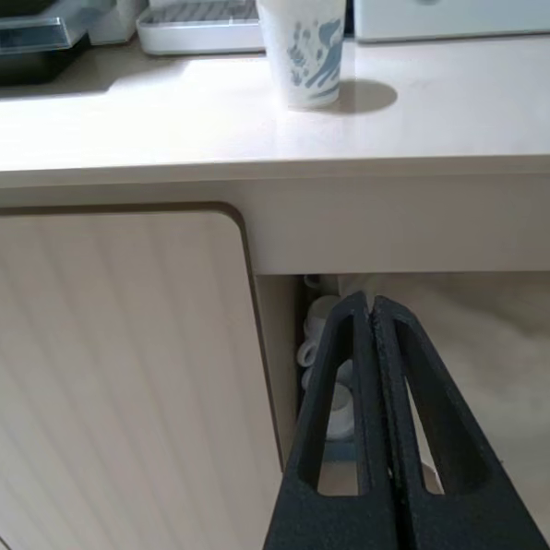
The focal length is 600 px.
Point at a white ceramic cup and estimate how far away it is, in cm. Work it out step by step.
Location: (311, 33)
Opposite edges: (267, 54), (341, 54)
Size in the image = 341 - 267 = 74 px
True size ≈ 5.7 cm
Depth = focal length × true size / size in the image = 600 × 5.7 / 74 = 46.2 cm
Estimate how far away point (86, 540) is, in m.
0.80
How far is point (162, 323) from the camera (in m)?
0.52
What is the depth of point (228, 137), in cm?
45.5
